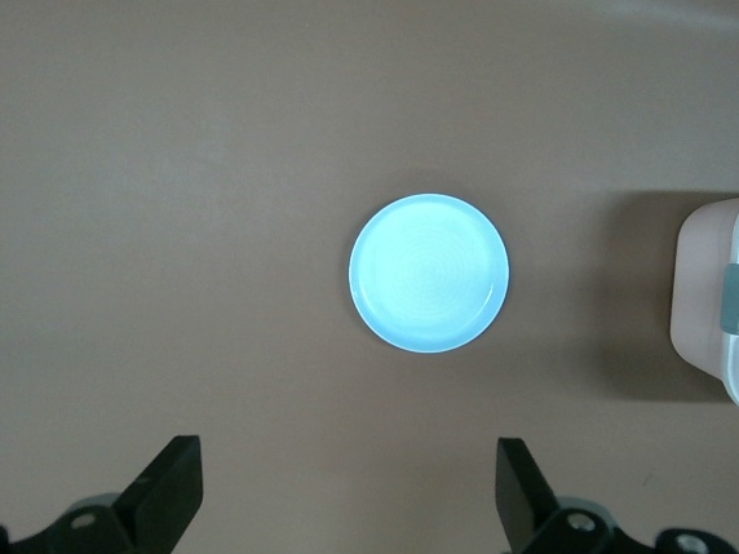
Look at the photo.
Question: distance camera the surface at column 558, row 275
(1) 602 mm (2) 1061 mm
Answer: 1

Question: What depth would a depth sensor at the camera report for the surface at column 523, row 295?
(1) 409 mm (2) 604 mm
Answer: 2

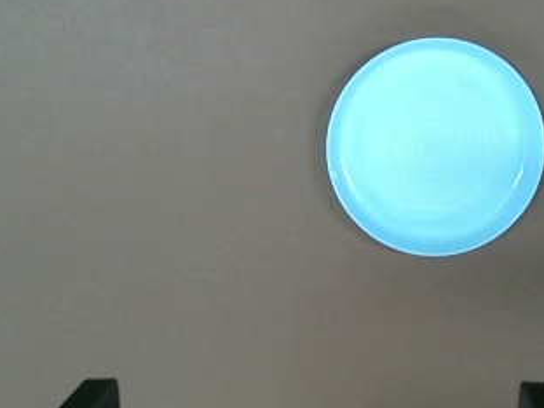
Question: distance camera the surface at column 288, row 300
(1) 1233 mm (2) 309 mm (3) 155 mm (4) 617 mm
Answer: 4

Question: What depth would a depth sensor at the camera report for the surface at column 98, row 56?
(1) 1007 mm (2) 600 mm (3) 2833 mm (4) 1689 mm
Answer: 2

